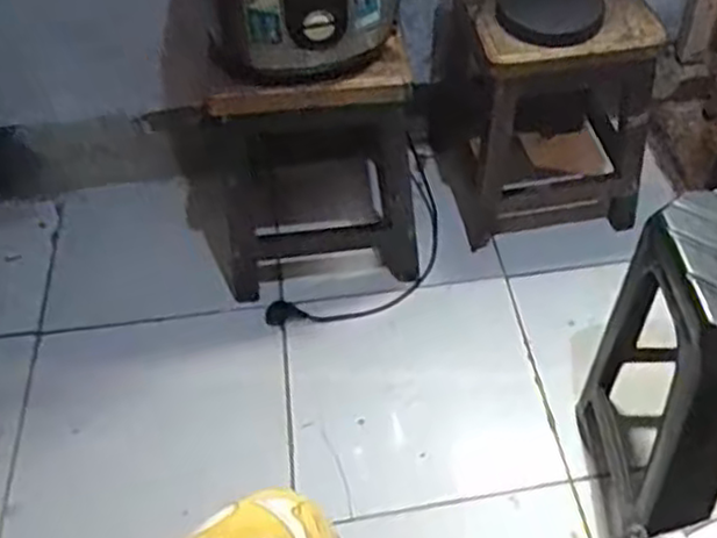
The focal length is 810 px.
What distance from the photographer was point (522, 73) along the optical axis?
1.183 metres

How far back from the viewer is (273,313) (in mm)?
1474

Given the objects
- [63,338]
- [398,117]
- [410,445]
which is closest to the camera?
[410,445]

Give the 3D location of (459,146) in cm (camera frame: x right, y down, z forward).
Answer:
(21.1, -25.4, 165.4)

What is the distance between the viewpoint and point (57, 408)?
1.377 meters

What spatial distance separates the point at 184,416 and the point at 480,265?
1.910 feet

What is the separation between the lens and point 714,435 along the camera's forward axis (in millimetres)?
820

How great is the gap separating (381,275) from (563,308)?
0.335m

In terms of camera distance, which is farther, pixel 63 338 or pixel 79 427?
pixel 63 338

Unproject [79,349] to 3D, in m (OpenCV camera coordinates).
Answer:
(-0.475, 0.134, 1.458)

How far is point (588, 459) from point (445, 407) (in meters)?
0.238

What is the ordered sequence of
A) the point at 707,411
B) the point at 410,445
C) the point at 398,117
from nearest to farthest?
the point at 707,411 < the point at 410,445 < the point at 398,117

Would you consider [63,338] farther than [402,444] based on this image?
Yes

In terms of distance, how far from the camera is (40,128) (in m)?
1.738

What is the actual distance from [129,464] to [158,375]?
0.534ft

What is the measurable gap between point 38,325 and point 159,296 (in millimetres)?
204

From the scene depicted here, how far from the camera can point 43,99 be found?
1725 mm

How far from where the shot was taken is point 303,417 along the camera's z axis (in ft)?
4.381

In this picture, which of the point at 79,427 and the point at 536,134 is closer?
the point at 79,427

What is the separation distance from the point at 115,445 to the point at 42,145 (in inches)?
29.39

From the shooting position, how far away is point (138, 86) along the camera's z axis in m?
1.695

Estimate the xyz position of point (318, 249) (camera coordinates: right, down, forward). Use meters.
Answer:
(-0.069, -0.036, 1.456)

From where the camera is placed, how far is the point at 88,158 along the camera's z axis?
1769mm
